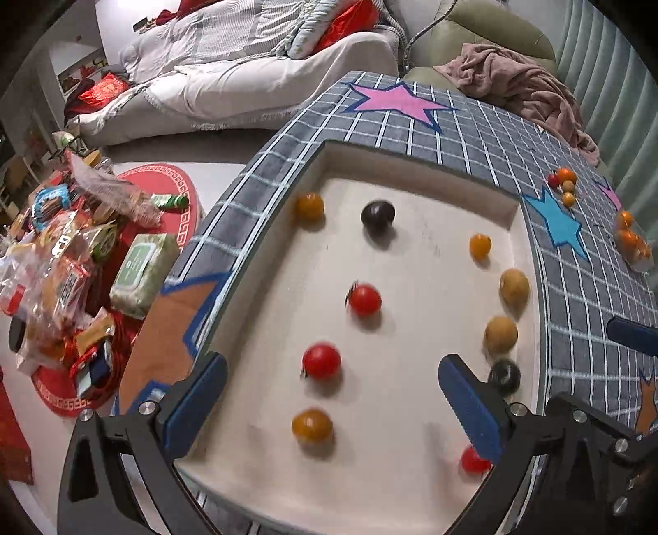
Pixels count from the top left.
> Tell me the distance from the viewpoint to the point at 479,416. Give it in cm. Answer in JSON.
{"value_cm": 6.7}
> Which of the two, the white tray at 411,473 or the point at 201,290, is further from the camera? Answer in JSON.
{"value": "point at 201,290"}
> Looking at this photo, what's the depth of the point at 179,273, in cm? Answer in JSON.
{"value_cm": 17.9}
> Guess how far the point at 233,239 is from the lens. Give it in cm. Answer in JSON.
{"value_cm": 20.1}
